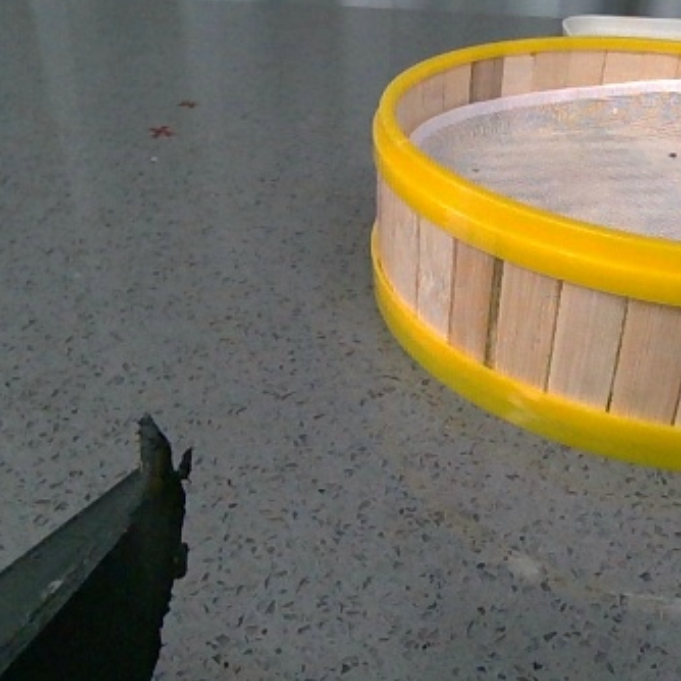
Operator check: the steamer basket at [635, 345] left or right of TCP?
right
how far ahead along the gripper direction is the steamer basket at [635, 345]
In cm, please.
9.7
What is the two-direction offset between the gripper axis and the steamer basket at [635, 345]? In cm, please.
4.0 right, 4.0 down
